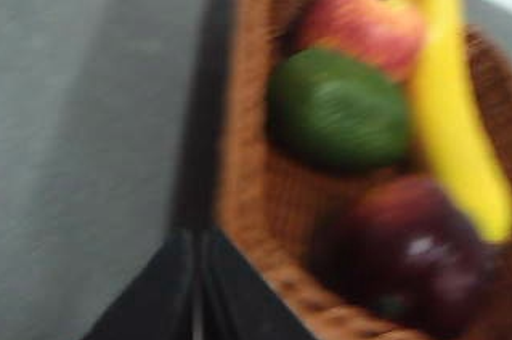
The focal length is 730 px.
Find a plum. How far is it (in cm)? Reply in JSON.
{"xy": [403, 252], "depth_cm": 28.7}
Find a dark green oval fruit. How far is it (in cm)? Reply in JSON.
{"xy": [339, 111], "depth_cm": 34.4}
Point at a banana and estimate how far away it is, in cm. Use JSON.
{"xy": [451, 93], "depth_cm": 40.4}
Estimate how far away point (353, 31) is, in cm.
39.1
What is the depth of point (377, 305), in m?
0.291
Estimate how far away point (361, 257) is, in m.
0.298
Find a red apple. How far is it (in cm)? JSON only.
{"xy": [363, 26], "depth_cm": 39.1}
